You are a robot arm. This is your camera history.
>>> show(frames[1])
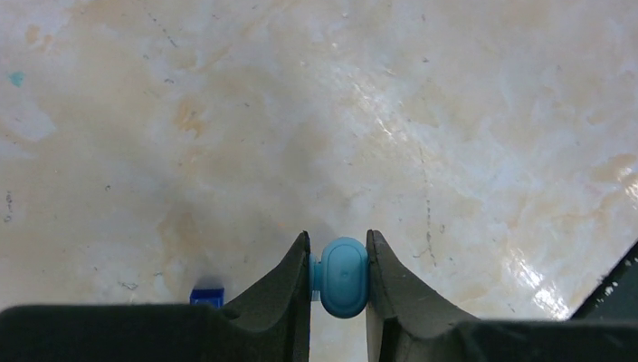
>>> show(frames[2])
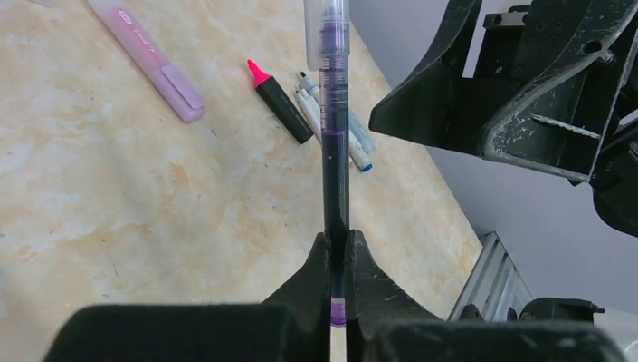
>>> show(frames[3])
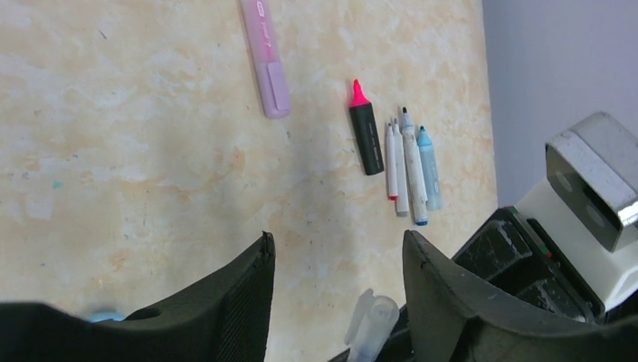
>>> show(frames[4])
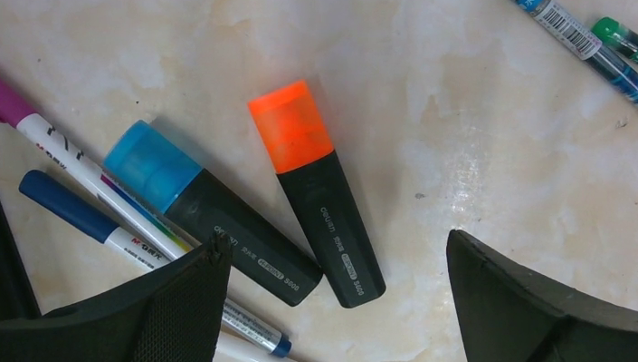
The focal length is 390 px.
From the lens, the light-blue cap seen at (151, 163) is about 0.17 meters away.
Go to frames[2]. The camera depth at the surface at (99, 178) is 0.26 meters.
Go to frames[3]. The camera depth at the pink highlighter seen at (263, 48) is 0.34 meters.
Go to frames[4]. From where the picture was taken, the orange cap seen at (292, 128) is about 0.16 meters away.
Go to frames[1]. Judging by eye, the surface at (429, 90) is 0.18 meters from the camera.
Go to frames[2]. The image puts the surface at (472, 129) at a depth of 0.25 meters.
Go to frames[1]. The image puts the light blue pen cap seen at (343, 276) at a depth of 0.11 meters.
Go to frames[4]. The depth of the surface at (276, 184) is 0.18 meters.
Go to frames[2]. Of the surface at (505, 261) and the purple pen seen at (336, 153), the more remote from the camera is the surface at (505, 261).
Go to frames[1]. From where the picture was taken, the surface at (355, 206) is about 0.18 meters away.
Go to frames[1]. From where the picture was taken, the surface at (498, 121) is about 0.18 meters away.
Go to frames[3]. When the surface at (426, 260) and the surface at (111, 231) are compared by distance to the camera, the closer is the surface at (426, 260).
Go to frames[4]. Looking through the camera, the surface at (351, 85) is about 0.17 meters away.
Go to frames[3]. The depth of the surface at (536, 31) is 0.60 meters.
